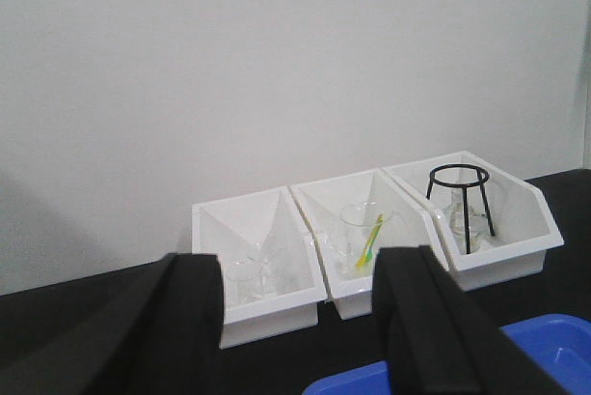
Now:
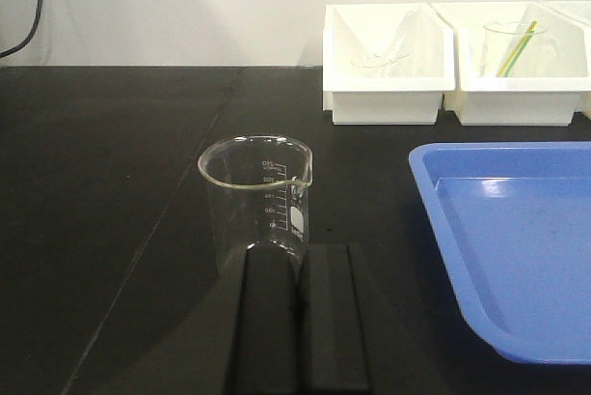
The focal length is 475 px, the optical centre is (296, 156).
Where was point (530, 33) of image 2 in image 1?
[380, 222]
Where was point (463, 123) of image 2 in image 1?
[343, 317]
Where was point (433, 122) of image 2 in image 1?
[316, 323]
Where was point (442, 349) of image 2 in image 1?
out of view
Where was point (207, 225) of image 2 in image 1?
out of view
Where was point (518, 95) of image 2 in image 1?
hidden
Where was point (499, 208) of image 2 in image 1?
out of view
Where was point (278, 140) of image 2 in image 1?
out of view
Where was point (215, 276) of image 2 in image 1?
out of view
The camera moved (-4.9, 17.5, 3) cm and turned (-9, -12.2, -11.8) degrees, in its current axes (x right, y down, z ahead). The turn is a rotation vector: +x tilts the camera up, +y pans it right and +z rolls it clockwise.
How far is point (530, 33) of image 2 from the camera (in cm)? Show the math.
In image 1: (380, 222)
Lens distortion: small
With the camera's turn undone = (380, 222) rotated by (9, 12.2, 11.8) degrees = (479, 176)
Shift in y = 176 - 33 = 143 px
Pixels from centre = 176 - 156 = 20 px
Depth = (focal length * move down - pixels from centre * move ahead) / shift = (475 * 17.5 - 20 * 3) / 143 = (8312.5 - 60) / 143 = 8252.5 / 143 = 57.7 cm
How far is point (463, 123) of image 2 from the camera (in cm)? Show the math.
In image 1: (343, 317)
Lens distortion: small
With the camera's turn undone = (343, 317) rotated by (9, 12.2, 11.8) degrees = (417, 258)
Shift in y = 258 - 123 = 135 px
Pixels from centre = 258 - 156 = 102 px
Depth = (focal length * move down - pixels from centre * move ahead) / shift = (475 * 17.5 - 102 * 3) / 135 = (8312.5 - 306) / 135 = 8006.5 / 135 = 59.3 cm
